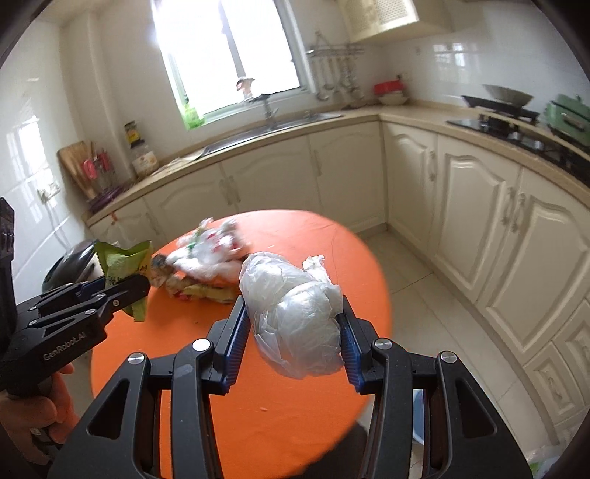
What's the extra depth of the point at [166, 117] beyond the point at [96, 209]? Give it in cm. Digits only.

23.2

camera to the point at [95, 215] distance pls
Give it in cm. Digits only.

92.6

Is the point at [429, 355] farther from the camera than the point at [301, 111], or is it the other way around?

point at [301, 111]

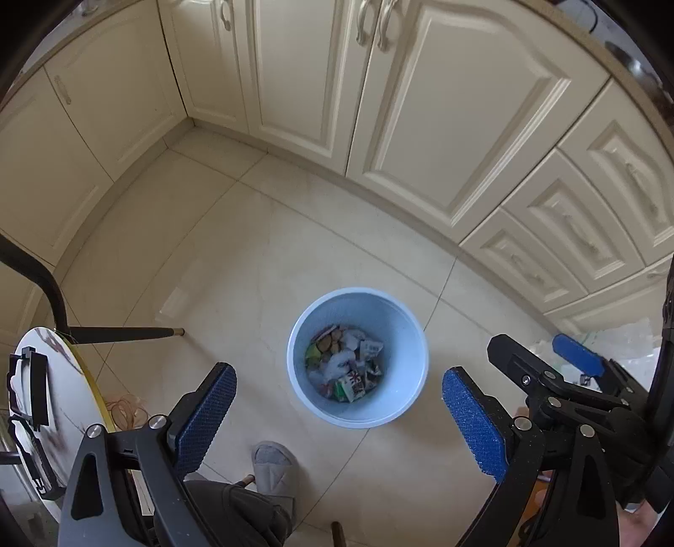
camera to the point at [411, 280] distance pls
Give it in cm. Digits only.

79.2

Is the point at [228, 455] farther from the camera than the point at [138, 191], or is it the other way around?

point at [138, 191]

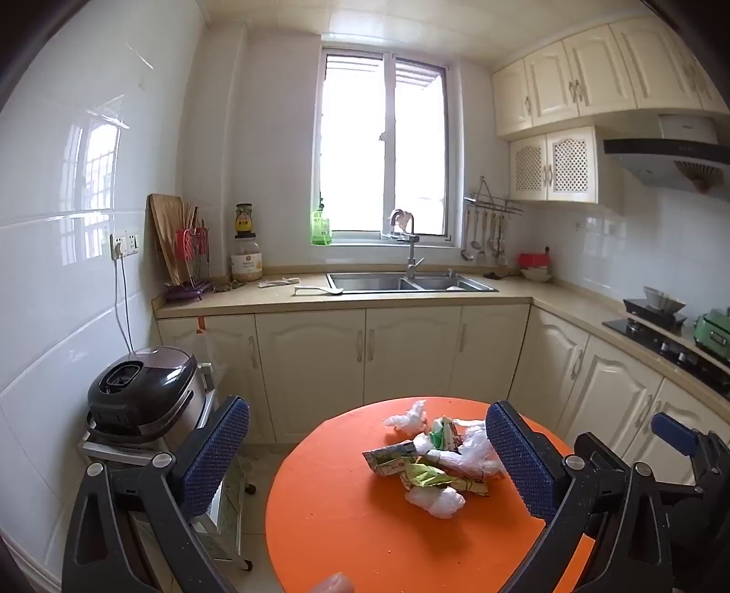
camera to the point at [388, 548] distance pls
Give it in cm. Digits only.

34.7

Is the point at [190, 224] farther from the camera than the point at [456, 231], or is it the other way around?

point at [456, 231]

